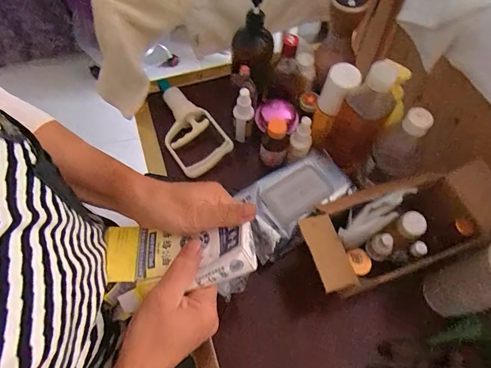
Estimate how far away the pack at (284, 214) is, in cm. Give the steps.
Edge pixels: (258, 257), (346, 175)
Physical size: about 18.2 cm
Size in pixels = sqrt((346 - 258)^2 + (257 - 175)^2) = 120 px
Focal length: about 350 px
Depth = focal length * physical size / size in pixels = 350 * 18.2 / 120 = 53.1 cm
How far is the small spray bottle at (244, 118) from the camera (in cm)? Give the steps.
Edge pixels: (243, 87), (243, 142)
Physical size: about 9.1 cm
Size in pixels = 142 - 87 = 55 px
Depth = focal length * physical size / size in pixels = 350 * 9.1 / 55 = 57.9 cm
